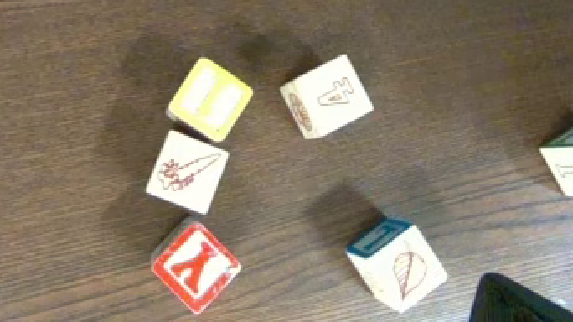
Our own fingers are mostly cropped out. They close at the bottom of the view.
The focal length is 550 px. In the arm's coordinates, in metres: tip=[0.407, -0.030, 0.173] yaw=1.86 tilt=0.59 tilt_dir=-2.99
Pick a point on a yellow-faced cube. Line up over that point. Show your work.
Yellow-faced cube: pixel (208, 98)
Going straight down, the gripper lands at: (176, 230)
Offset right in the image ≈ 0.014 m
Offset up in the image ≈ 0.061 m
Image right, in the arm's axes = (cos(yaw), sin(yaw)) = (cos(1.86), sin(1.86)) = (-0.285, 0.958)
Image up, in the arm's axes = (-sin(yaw), cos(yaw)) = (-0.958, -0.285)
Move = offset right × image right + offset up × image up = 0.014 × (-0.285, 0.958) + 0.061 × (-0.958, -0.285) = (-0.062, -0.004) m
Goal = tip + move = (0.407, -0.030) + (-0.062, -0.004) = (0.345, -0.034) m
Length of the move = √((-0.062)² + (-0.004)²) = 0.062 m
Lined up before moving (within 0.02 m)? 0.062 ≥ 0.02, so no
